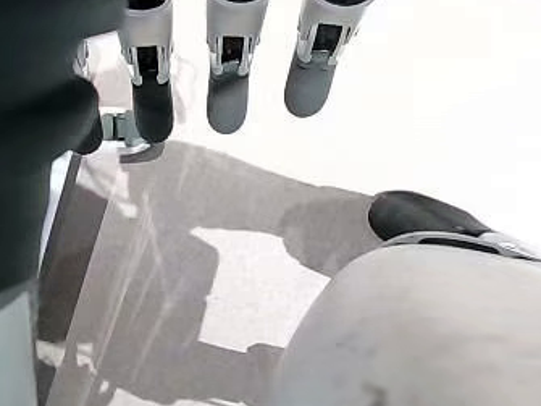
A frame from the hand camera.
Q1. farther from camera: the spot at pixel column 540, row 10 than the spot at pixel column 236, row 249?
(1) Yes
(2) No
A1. 2

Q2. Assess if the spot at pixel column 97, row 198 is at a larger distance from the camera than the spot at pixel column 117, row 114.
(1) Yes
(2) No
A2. 1

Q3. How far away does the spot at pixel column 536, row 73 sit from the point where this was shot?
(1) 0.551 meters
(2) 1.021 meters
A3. 1

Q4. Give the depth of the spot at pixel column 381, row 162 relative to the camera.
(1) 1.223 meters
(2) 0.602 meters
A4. 2

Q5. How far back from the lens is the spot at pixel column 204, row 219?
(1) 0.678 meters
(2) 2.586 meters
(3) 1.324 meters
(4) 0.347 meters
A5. 1

